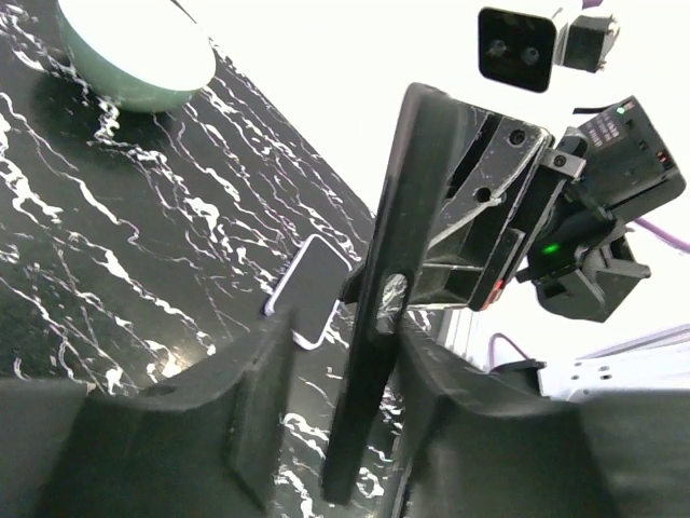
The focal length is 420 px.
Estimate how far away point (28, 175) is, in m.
0.363
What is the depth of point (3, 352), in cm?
29.5
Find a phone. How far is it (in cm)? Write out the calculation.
Position in the image: (309, 286)
Endpoints: (284, 275), (337, 307)
Apparent size = sqrt((337 - 284)**2 + (307 - 275)**2) = 62 px
Actual size ~ 7.9 cm
Distance = focal length * actual size / apparent size = 420 * 7.9 / 62 = 53.5 cm
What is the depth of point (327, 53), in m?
0.656
